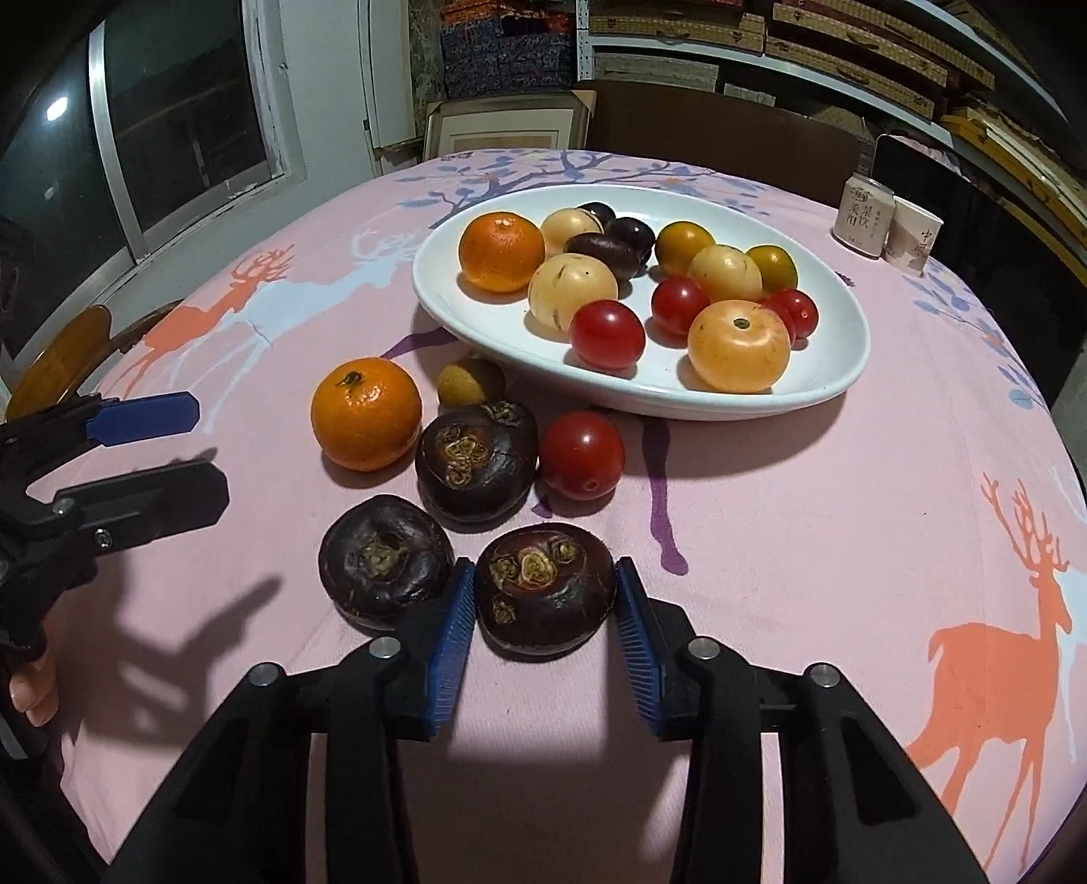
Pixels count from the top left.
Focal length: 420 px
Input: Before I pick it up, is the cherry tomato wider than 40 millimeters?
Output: No.
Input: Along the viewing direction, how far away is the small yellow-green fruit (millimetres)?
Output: Close to 156 millimeters.
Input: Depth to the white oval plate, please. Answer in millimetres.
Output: 135 millimeters, roughly.
